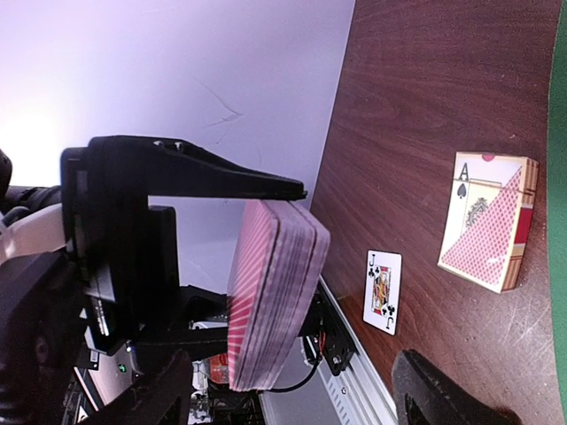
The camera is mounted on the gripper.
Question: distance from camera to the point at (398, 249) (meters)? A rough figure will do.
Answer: Around 0.30 meters

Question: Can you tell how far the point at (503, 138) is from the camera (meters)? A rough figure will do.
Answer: Around 0.18 meters

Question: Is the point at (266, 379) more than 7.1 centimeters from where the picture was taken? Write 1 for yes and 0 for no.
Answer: 1

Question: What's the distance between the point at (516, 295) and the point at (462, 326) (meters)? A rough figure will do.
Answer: Around 0.06 meters

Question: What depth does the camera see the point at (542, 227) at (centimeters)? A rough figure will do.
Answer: Around 15 centimeters

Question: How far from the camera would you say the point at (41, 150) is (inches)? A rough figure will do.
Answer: Around 17 inches

